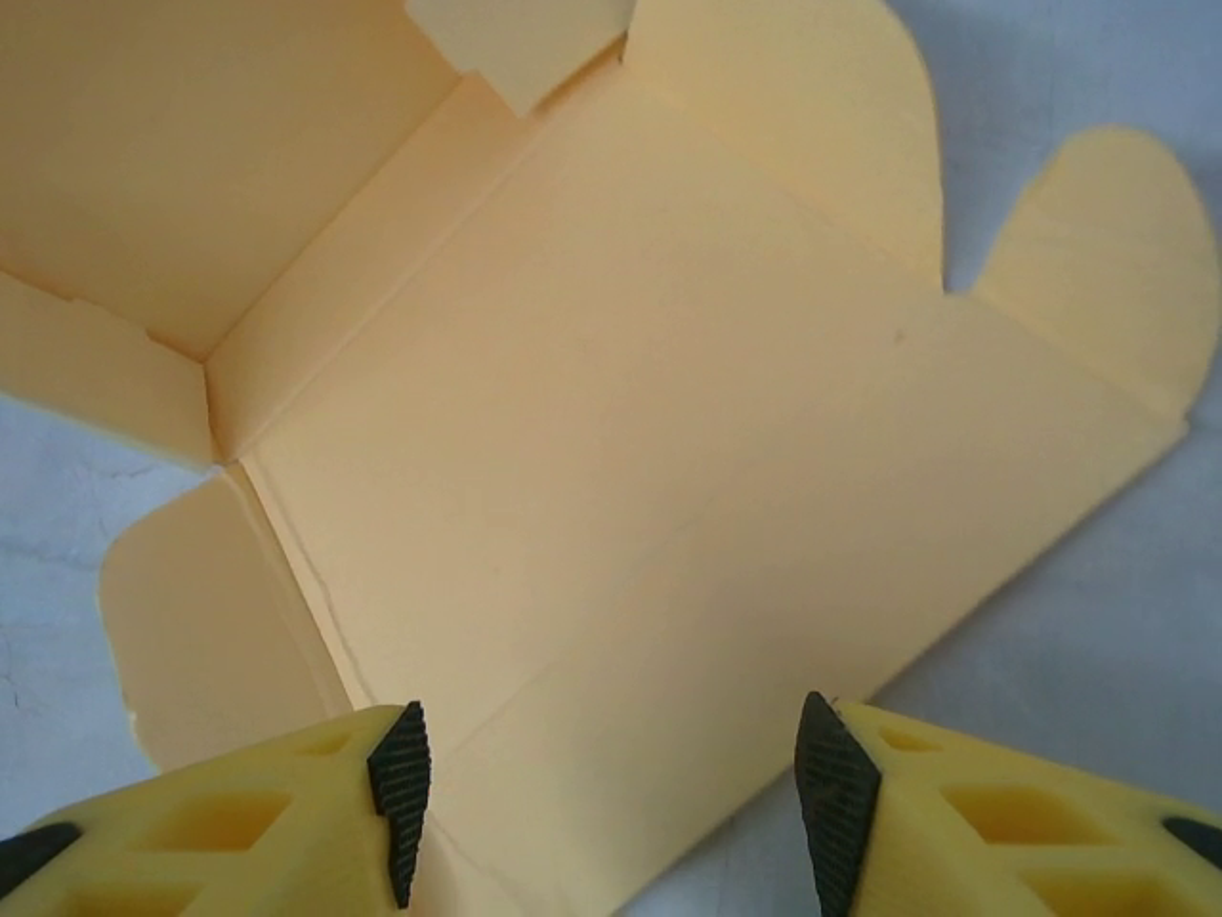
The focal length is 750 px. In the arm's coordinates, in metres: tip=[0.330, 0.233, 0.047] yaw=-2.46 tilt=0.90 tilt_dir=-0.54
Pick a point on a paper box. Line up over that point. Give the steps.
Paper box: pixel (613, 430)
Spot straight below the gripper: (702, 744)
Error right in the picture ≈ -0.015 m
Error up in the picture ≈ 0.060 m
Picture right, in the arm's axes = (cos(yaw), sin(yaw)) = (cos(-2.46), sin(-2.46)) = (-0.777, -0.630)
Picture up, in the arm's axes = (-sin(yaw), cos(yaw)) = (0.630, -0.777)
Move = error right * picture right + error up * picture up = -0.015 * (-0.777, -0.630) + 0.060 * (0.630, -0.777) = (0.049, -0.037) m
New position = tip + move = (0.330, 0.233) + (0.049, -0.037) = (0.379, 0.196) m
Distance to move = sqrt(0.049^2 + (-0.037)^2) = 0.061 m
Already lined up (within 0.02 m)? 0.061 >= 0.02, so no
